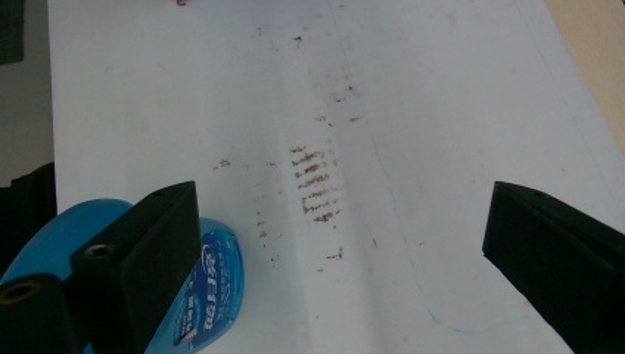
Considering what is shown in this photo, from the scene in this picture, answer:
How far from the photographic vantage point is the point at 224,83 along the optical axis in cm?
31.2

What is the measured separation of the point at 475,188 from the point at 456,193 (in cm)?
1.7

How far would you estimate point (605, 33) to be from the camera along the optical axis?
31.3 cm

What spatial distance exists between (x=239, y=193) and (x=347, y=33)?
18.9cm

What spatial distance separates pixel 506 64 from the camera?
300 mm

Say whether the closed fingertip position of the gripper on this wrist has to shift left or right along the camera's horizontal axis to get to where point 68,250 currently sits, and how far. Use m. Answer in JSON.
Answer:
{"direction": "left", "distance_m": 0.101}

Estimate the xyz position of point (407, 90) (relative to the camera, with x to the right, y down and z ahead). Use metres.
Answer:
(0.090, -0.082, 0.299)

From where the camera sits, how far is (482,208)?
0.270 meters

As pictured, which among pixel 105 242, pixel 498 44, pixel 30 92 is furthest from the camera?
pixel 30 92

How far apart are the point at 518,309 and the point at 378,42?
10.38 inches

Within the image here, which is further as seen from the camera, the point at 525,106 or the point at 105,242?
the point at 525,106

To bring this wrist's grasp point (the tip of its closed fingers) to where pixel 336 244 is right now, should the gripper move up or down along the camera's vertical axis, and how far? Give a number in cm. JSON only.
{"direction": "down", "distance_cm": 4.8}

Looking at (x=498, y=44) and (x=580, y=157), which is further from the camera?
(x=498, y=44)

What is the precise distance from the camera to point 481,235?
0.871ft

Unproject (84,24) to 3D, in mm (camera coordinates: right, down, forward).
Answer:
(-242, -164, 339)

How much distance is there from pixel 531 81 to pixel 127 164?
1.262 ft

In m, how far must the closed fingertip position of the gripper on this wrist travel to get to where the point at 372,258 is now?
0.170

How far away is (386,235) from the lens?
270 millimetres

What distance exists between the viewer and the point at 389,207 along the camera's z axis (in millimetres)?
275

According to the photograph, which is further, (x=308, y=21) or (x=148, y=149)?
(x=308, y=21)

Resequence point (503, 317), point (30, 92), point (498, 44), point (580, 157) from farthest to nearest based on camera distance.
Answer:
1. point (30, 92)
2. point (498, 44)
3. point (580, 157)
4. point (503, 317)

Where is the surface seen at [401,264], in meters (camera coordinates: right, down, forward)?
(0.075, 0.072, 0.264)

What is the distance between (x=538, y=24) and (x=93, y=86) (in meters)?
0.444

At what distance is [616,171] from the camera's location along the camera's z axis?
271 millimetres

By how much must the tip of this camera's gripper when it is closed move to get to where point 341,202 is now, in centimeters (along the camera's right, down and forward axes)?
(1.7, 1.4, 16.6)

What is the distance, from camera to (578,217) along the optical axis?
0.235 feet

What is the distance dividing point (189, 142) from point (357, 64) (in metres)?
0.177
